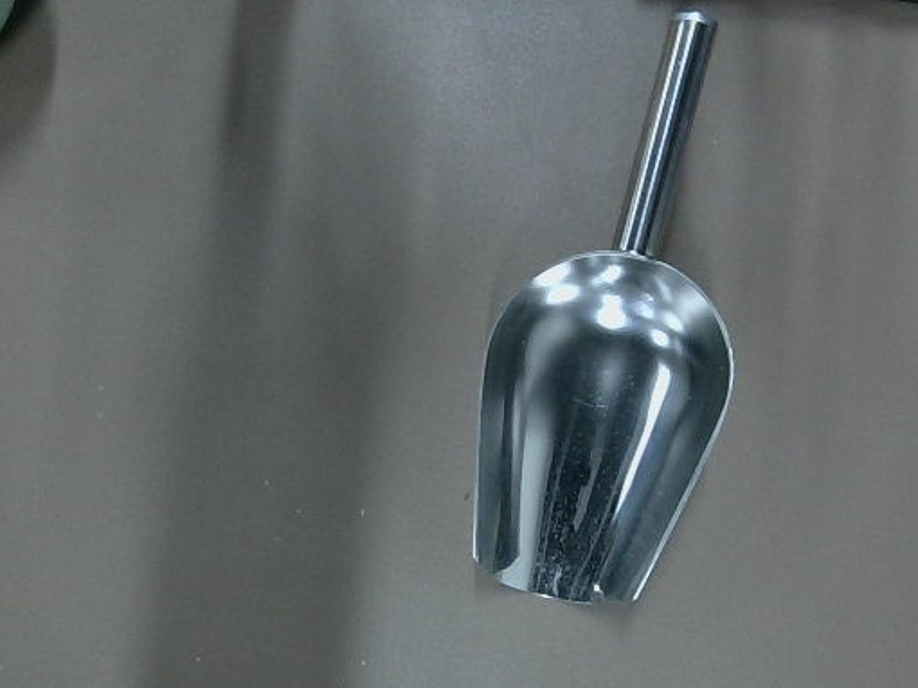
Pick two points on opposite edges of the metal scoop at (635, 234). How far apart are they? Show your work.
True span ≈ 23.7 cm
Edge pixels: (563, 599), (680, 12)
Span in pixels = √((680 − 563)² + (599 − 12)²) = 599 px
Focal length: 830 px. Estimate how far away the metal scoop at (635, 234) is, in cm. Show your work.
Depth = focal length × true span ÷ span in pixels = 830 × 23.7 ÷ 599 = 32.8 cm
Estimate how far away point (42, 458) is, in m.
0.36
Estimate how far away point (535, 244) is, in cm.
36.6
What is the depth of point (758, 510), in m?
0.36
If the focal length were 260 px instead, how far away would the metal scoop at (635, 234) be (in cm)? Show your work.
Depth = focal length × true span ÷ span in pixels = 260 × 23.7 ÷ 599 = 10.3 cm
